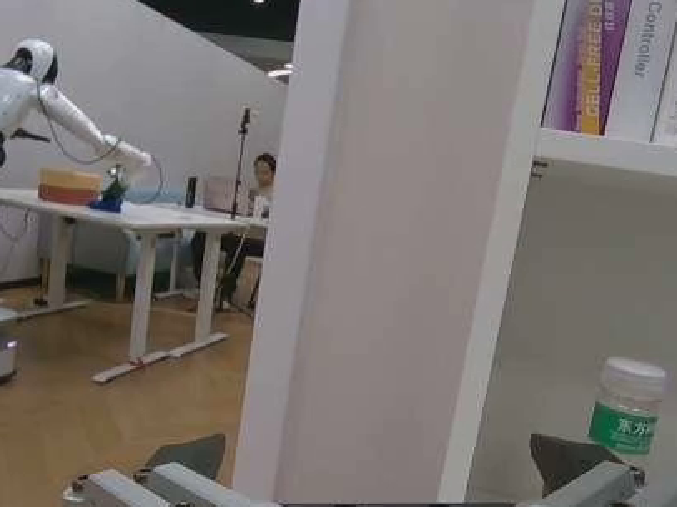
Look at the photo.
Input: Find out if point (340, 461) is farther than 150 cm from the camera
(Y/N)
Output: N.
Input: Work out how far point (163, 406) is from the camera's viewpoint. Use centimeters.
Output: 275 cm.
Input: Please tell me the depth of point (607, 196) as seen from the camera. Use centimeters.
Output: 62 cm.
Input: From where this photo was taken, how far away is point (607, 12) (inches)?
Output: 18 in.
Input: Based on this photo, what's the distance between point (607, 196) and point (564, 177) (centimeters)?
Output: 10 cm.
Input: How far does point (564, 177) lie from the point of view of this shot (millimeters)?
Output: 547 mm.
